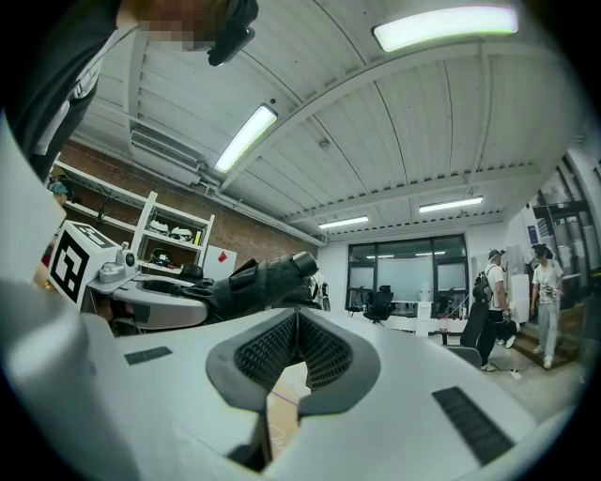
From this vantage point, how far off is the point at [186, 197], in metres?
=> 2.419 m
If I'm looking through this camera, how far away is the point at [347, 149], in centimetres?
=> 173.9 cm
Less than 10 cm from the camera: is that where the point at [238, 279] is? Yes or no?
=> No
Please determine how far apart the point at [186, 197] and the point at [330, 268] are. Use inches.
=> 179.7 in
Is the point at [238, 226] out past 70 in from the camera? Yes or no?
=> Yes
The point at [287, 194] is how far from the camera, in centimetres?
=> 307.6 cm
